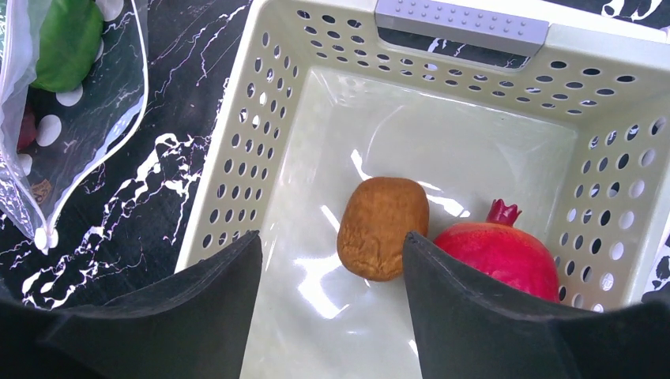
Prompt: i need the depth for the pale green slotted plastic basket located at column 261, row 118
(A) 0.311 m
(B) 0.675 m
(C) 0.458 m
(D) 0.211 m
Response: D

Prompt: i need the depth for the brown oval toy fruit located at column 383, row 227
(A) 0.200 m
(B) 0.416 m
Response: A

Prompt: i need the depth for point column 419, row 65
(A) 0.418 m
(B) 0.103 m
(C) 0.208 m
Response: C

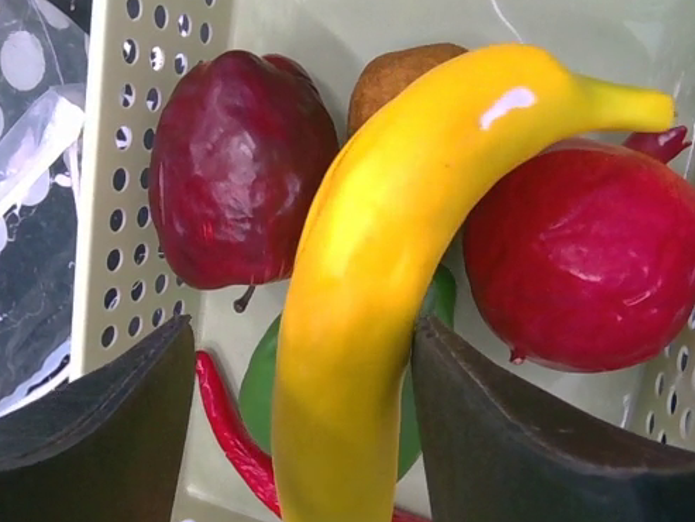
Prompt: i need the depth for the red chili located at column 226, row 425
(A) 0.277 m
(B) 0.460 m
Response: A

Prompt: i need the depth for point column 472, row 216
(A) 0.202 m
(B) 0.766 m
(C) 0.393 m
(D) 1.494 m
Response: A

Prompt: i need the depth for point column 233, row 408
(A) 0.285 m
(B) 0.153 m
Response: A

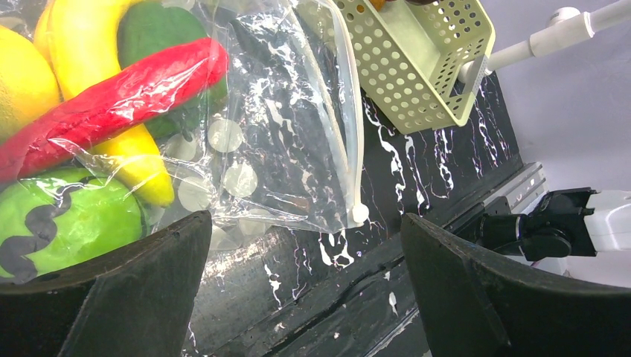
Prompt: i need the depth for the red chili located at column 112, row 97
(A) 0.261 m
(B) 0.165 m
(C) 0.411 m
Response: B

Prompt: i need the depth for the yellow banana located at column 82, row 44
(A) 0.094 m
(B) 0.175 m
Response: B

Prompt: i need the depth for point column 47, row 270
(A) 0.079 m
(B) 0.149 m
(C) 0.283 m
Response: B

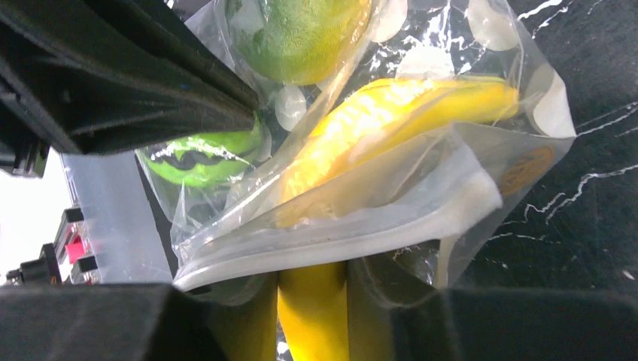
Prompt: i need the depth for the banana located at column 399, row 112
(A) 0.117 m
(B) 0.502 m
(C) 0.243 m
Response: A

Prompt: i need the depth for the white zip strip located at column 338, row 225
(A) 0.054 m
(B) 0.103 m
(C) 0.198 m
(D) 0.028 m
Response: B

Prompt: i need the depth for point column 581, row 125
(A) 0.056 m
(B) 0.027 m
(C) 0.013 m
(D) 0.116 m
Response: D

